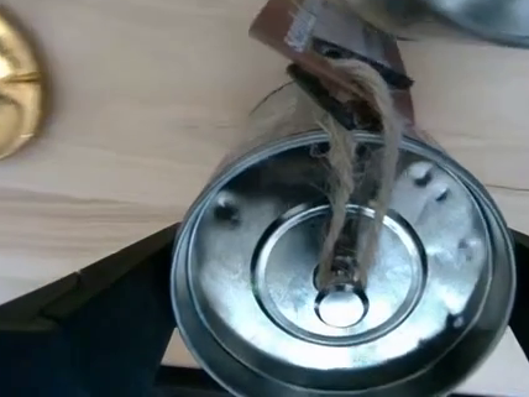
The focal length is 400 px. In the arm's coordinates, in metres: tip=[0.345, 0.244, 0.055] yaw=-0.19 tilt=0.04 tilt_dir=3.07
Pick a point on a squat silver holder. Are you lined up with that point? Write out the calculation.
Squat silver holder: at (339, 286)
Going straight down, the gripper lands at: (344, 240)
Offset right in the picture: about -0.002 m
Offset up in the picture: about 0.002 m
Picture right, in the arm's axes = (cos(yaw), sin(yaw)) = (cos(-0.19), sin(-0.19)) = (0.982, -0.189)
Picture up, in the arm's axes = (-sin(yaw), cos(yaw)) = (0.189, 0.982)
Move = offset right * picture right + offset up * picture up = -0.002 * (0.982, -0.189) + 0.002 * (0.189, 0.982) = (-0.002, 0.002) m
Target = tip + move = (0.345, 0.244) + (-0.002, 0.002) = (0.343, 0.246) m
Length of the move = sqrt((-0.002)^2 + 0.002^2) = 0.003 m
Lined up (within 0.02 m)? 0.003 < 0.02, so yes
